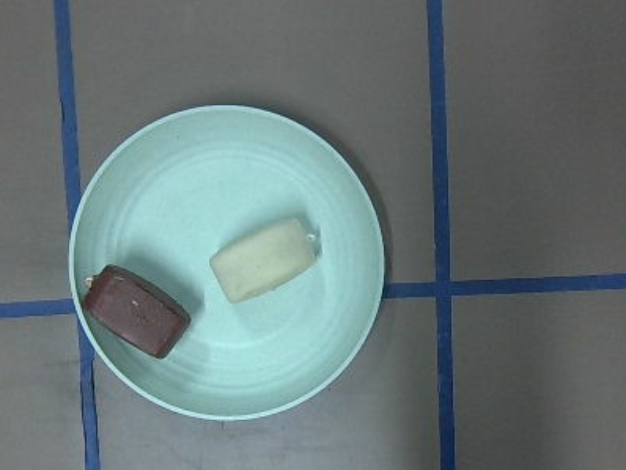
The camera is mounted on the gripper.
**Suppose a hand passes sideways just in front of the lens, blocking the brown bun seen at column 136, row 308 later than the cream bun seen at column 260, row 260. From which side, left or right, did it enter?**
right

**To push the brown bun seen at column 136, row 308 off the farther of the photo's left and right edges, which side of it do I poke, left or right?**
left

